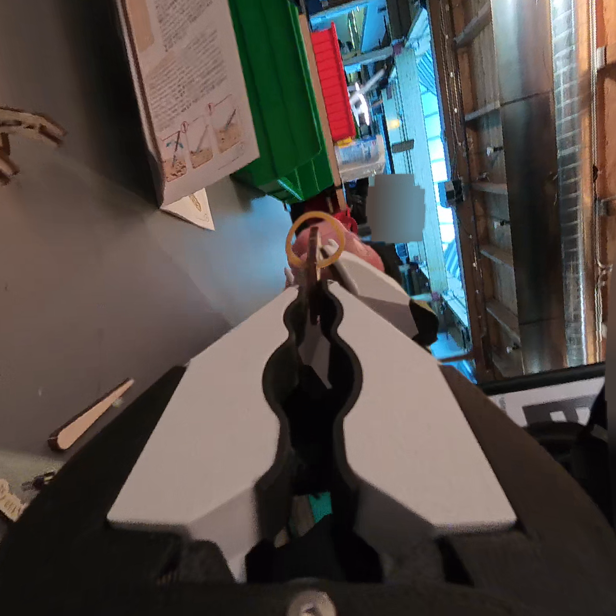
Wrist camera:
### If I'm looking through this camera, how far away is the point at (0, 602), in cm? Tell me briefly.
I'd estimate 5.3 cm.

### Of the point at (534, 304) and the point at (394, 471), which is a longer way from the camera? Tell me briefly.
The point at (534, 304).

### What's the camera's distance to the point at (187, 545), in cm? Tell me briefly.
Its depth is about 5.9 cm.

### Could you check which is nearer to the camera, the point at (204, 98) or the point at (93, 324)? Tell me briefly.
That would be the point at (93, 324).

### Give me the depth of the point at (606, 2). Give it in cm. Tell me briefly.
Maybe 352.7 cm.

